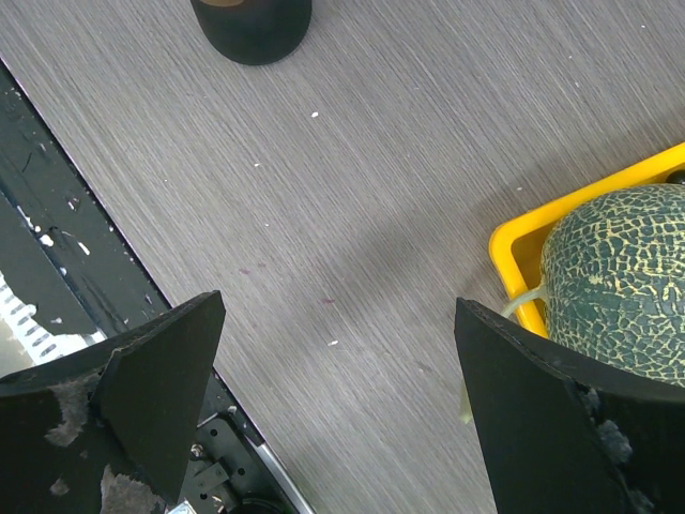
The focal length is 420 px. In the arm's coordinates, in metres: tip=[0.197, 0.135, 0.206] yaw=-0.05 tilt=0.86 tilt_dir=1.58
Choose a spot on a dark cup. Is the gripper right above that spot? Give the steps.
Dark cup: pixel (252, 27)
Where the gripper would land: (354, 275)
Offset right in the picture ≈ -0.070 m
Offset up in the picture ≈ 0.172 m
Picture right, in the arm's axes = (cos(yaw), sin(yaw)) = (cos(-0.05), sin(-0.05)) = (0.999, -0.050)
Picture up, in the arm's axes = (-sin(yaw), cos(yaw)) = (0.050, 0.999)
Move = offset right × picture right + offset up × picture up = -0.070 × (0.999, -0.050) + 0.172 × (0.050, 0.999) = (-0.061, 0.175) m
New position = tip + move = (0.197, 0.135) + (-0.061, 0.175) = (0.136, 0.310) m
Distance to move = √((-0.061)² + 0.175²) = 0.185 m
Lined up (within 0.02 m)? 0.185 ≥ 0.02, so no
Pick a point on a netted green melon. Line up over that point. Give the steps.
Netted green melon: pixel (630, 277)
Where the gripper would land: (354, 275)
Offset right in the picture ≈ 0.135 m
Offset up in the picture ≈ 0.009 m
Picture right, in the arm's axes = (cos(yaw), sin(yaw)) = (cos(-0.05), sin(-0.05)) = (0.999, -0.050)
Picture up, in the arm's axes = (-sin(yaw), cos(yaw)) = (0.050, 0.999)
Move = offset right × picture right + offset up × picture up = 0.135 × (0.999, -0.050) + 0.009 × (0.050, 0.999) = (0.135, 0.002) m
New position = tip + move = (0.197, 0.135) + (0.135, 0.002) = (0.332, 0.137) m
Distance to move = √(0.135² + 0.002²) = 0.135 m
Lined up before the move (within 0.02 m)? 0.135 ≥ 0.02, so no
